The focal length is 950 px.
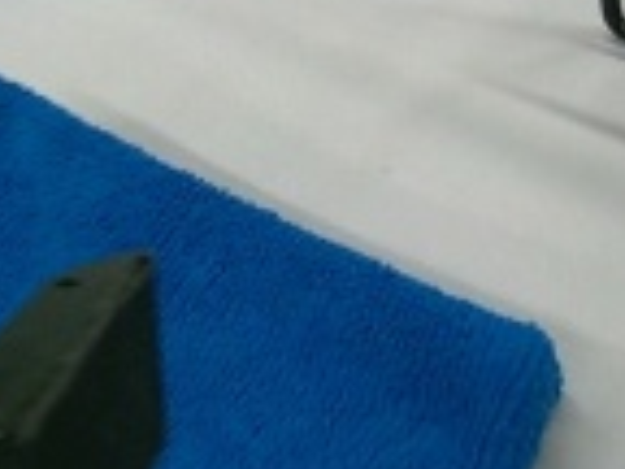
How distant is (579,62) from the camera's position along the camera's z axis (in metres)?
0.206

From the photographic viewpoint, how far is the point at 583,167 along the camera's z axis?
0.187 meters

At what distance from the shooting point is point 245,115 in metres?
0.226

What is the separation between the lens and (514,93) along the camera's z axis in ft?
0.675

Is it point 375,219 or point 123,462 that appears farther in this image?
point 375,219

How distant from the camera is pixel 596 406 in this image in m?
0.155

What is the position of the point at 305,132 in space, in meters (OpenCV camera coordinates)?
(-0.001, -0.023, 0.216)

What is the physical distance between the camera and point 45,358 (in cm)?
7.7

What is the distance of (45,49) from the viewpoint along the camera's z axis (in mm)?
266

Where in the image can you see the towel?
[184, 379]

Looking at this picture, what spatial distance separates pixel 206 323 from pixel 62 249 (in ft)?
0.133

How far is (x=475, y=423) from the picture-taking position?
0.150 metres

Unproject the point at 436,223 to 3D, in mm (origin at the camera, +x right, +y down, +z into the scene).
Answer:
(25, -2, 189)

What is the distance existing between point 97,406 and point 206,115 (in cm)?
15.6

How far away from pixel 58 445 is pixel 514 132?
0.145 metres

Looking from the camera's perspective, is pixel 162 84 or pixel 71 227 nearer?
pixel 71 227

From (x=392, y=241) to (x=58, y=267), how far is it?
2.67 inches

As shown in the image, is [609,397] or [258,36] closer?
[609,397]
